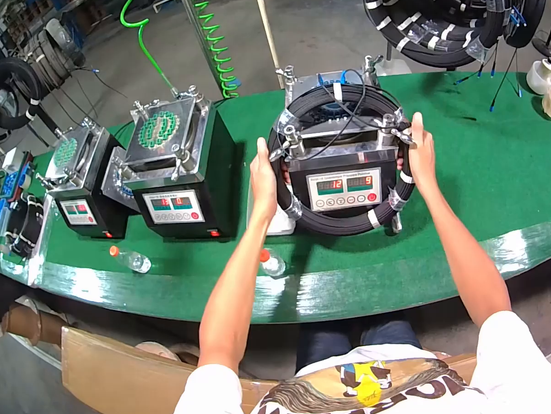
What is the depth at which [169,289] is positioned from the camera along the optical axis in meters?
0.734

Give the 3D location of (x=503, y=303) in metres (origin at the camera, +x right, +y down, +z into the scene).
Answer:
(0.334, 0.167, 0.308)

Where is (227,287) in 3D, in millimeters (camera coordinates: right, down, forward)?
(-80, 133, 444)

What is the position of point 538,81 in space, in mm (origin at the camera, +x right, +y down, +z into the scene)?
(1011, -445, 640)

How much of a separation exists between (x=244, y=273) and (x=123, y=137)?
0.885 meters

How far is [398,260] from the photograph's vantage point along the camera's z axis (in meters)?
0.625

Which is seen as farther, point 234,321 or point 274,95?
point 274,95

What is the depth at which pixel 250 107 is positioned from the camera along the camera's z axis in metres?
0.921

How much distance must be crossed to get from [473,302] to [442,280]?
0.240 meters

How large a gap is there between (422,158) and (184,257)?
0.639m

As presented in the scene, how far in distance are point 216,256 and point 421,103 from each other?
0.779m

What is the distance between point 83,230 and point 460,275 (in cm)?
104.4

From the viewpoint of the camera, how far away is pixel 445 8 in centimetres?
52.6

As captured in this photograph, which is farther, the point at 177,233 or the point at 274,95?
the point at 274,95

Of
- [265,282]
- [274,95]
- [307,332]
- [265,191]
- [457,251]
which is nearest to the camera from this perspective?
[457,251]

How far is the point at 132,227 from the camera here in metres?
0.841

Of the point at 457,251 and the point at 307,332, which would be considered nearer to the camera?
the point at 457,251

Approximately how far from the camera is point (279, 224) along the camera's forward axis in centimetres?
68.5

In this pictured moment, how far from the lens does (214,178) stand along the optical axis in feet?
2.479

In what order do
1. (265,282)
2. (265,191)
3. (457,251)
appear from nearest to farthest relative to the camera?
(457,251)
(265,191)
(265,282)

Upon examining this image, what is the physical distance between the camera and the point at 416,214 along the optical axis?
2.112 ft

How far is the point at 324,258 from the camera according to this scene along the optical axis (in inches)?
26.33

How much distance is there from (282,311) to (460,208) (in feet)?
1.675
